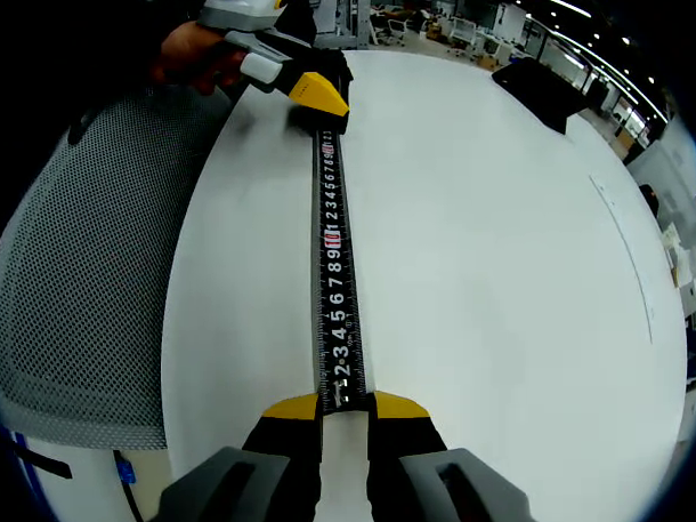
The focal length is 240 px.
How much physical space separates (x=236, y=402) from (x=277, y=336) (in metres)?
0.051

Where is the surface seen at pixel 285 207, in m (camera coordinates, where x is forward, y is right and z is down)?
(0.179, -0.048, -0.041)

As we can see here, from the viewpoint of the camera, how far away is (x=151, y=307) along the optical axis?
0.477ft

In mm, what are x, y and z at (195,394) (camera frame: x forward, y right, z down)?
(117, -100, 86)

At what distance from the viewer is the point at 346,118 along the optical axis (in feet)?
0.682

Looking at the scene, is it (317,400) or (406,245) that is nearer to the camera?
(317,400)

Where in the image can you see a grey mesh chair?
(88, 280)

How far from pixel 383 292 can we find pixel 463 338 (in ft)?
0.199

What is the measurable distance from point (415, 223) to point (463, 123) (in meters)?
0.187

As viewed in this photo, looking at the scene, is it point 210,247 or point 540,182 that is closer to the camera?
point 210,247

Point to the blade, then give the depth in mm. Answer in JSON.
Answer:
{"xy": [336, 294], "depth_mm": 136}

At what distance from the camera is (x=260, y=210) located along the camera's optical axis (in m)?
0.178

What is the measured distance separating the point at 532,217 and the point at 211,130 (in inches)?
15.25

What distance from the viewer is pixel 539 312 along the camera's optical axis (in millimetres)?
143

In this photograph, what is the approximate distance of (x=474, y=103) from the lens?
27.8cm

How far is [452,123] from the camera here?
0.240 meters

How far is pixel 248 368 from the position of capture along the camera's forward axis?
0.418 ft

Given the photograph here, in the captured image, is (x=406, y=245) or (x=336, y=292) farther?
(x=406, y=245)

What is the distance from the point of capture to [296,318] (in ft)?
0.466
